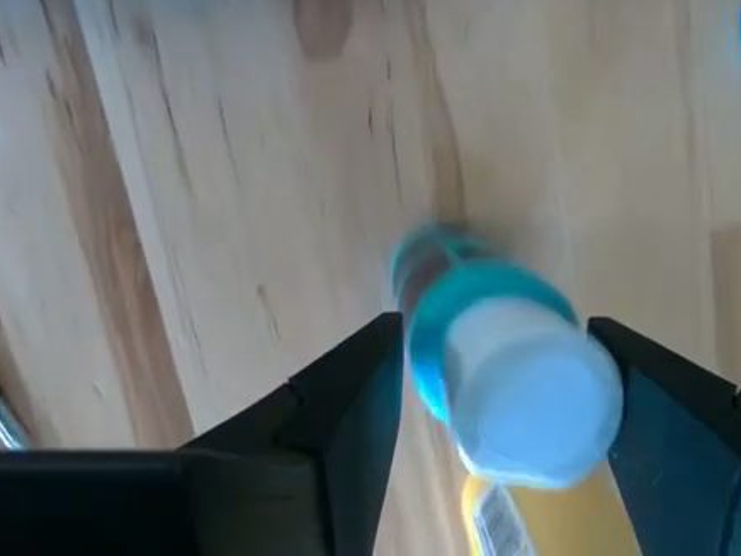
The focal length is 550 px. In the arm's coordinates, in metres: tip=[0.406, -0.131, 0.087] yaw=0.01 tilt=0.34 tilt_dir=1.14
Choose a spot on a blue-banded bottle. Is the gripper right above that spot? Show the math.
Blue-banded bottle: at (486, 344)
Spot straight below the gripper: (499, 350)
Gap right in the picture ~ -0.007 m
Gap up in the picture ~ 0.007 m
Picture right, in the arm's axes = (cos(yaw), sin(yaw)) = (cos(0.01), sin(0.01)) = (1.000, 0.010)
Picture up, in the arm's axes = (-sin(yaw), cos(yaw)) = (-0.010, 1.000)
Move = gap right * picture right + gap up * picture up = -0.007 * (1.000, 0.010) + 0.007 * (-0.010, 1.000) = (-0.007, 0.007) m
Goal = tip + move = (0.406, -0.131) + (-0.007, 0.007) = (0.399, -0.124) m
Distance to move = sqrt((-0.007)**2 + 0.007**2) = 0.010 m
Lined up (within 0.02 m)? 0.010 < 0.02, so yes
